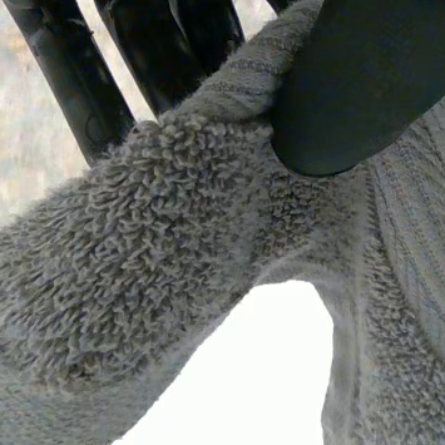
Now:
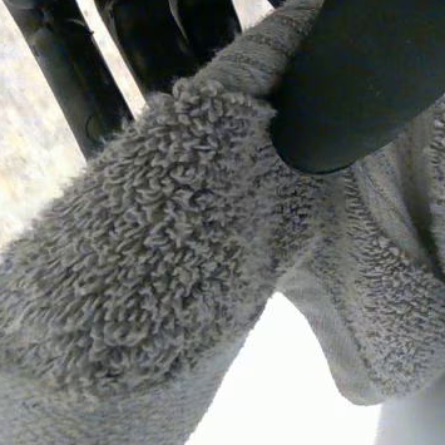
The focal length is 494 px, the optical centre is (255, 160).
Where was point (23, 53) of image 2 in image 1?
[59, 123]
